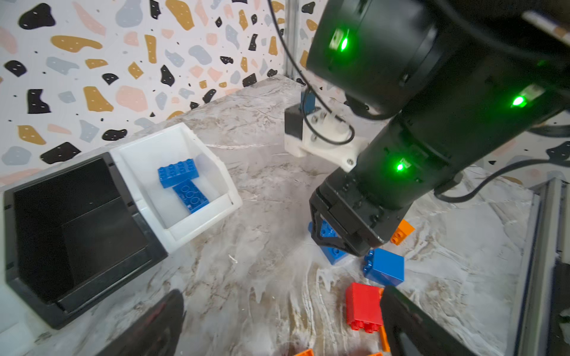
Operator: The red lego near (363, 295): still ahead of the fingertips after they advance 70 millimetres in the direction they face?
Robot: Yep
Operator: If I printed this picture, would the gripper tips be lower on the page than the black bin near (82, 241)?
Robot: Yep
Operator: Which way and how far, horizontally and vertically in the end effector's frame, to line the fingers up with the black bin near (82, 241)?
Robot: Left by 295 millimetres / down by 113 millimetres
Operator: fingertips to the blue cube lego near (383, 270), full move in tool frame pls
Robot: Right by 133 millimetres / down by 115 millimetres / forward by 121 millimetres
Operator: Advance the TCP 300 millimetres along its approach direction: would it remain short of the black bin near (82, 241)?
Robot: Nope
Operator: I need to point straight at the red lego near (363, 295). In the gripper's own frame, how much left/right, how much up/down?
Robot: Right by 99 millimetres / down by 126 millimetres
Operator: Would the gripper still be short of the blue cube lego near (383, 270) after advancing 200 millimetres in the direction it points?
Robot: Nope
